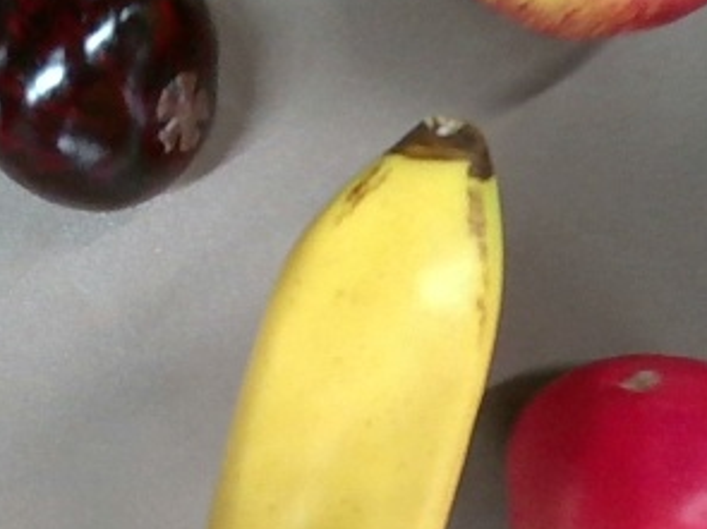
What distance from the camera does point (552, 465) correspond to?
0.212 meters

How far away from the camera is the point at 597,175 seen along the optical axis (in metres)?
0.253

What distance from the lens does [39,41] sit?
0.200 m

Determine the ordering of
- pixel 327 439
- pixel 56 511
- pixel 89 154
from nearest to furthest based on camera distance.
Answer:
pixel 327 439 < pixel 89 154 < pixel 56 511

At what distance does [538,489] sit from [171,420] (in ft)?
0.357

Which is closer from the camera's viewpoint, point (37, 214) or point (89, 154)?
point (89, 154)

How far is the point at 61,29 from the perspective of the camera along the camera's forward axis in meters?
0.200

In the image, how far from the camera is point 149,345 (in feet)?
0.858

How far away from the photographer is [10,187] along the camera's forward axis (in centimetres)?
25.6

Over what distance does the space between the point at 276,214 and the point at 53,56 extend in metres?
0.075

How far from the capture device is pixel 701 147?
0.251 metres

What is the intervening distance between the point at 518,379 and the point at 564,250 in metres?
0.038

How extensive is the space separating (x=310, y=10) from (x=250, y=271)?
0.227 feet

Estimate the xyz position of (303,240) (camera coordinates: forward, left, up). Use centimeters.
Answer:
(15.8, 0.8, 0.4)

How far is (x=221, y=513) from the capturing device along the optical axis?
0.474 ft

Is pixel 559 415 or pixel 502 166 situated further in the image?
pixel 502 166

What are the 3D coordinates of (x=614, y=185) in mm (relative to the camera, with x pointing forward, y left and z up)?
(253, -70, 20)

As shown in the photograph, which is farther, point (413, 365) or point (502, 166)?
point (502, 166)

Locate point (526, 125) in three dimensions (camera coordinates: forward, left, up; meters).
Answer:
(0.251, -0.045, 0.036)

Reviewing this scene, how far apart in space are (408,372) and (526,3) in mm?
94

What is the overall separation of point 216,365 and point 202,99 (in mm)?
80

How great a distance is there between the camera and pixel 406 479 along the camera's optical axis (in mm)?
138

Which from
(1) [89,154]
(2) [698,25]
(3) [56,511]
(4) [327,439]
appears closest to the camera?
(4) [327,439]
